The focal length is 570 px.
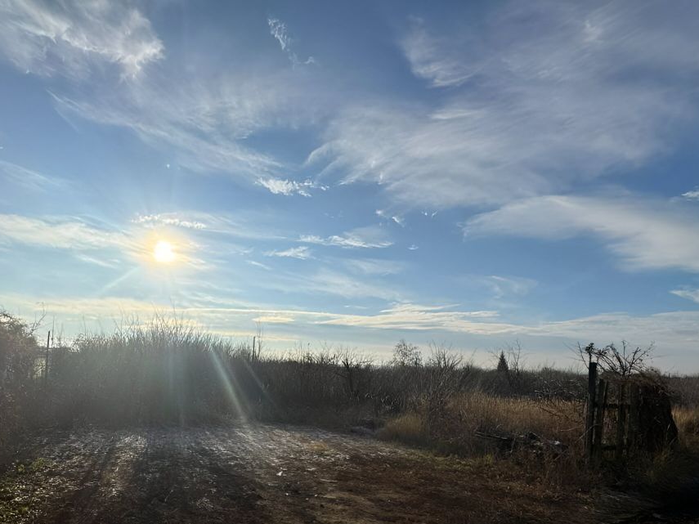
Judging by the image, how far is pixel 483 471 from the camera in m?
11.3

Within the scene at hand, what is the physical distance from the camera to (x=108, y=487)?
7625mm

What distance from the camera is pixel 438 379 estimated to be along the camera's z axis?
56.5ft

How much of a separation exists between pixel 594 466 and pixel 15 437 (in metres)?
10.4

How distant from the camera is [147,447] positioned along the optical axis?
11169 mm

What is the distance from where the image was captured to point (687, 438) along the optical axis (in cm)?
1503

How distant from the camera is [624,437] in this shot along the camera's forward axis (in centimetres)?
1205

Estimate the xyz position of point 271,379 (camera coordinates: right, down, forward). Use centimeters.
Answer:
(-314, 471, 2251)

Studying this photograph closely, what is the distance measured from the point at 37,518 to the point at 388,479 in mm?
5776

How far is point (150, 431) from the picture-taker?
13.8 metres

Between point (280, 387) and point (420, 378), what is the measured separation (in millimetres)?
5418

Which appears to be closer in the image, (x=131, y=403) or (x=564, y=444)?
(x=564, y=444)

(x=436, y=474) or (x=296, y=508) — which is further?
(x=436, y=474)

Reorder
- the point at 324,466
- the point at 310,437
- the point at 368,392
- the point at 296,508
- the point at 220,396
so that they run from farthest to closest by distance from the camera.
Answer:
1. the point at 368,392
2. the point at 220,396
3. the point at 310,437
4. the point at 324,466
5. the point at 296,508

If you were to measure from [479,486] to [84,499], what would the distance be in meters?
6.29

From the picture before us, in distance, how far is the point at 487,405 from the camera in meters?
15.6

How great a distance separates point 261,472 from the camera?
31.3 ft

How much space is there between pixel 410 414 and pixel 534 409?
327 centimetres

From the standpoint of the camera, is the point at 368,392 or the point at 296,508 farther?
the point at 368,392

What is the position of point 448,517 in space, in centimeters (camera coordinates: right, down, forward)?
(130, 340, 770)

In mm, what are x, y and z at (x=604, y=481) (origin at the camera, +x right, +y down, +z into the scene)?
(4558, 3965, 10680)

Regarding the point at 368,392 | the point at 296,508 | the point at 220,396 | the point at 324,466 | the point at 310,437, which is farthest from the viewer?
the point at 368,392

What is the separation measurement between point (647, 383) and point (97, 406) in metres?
13.6
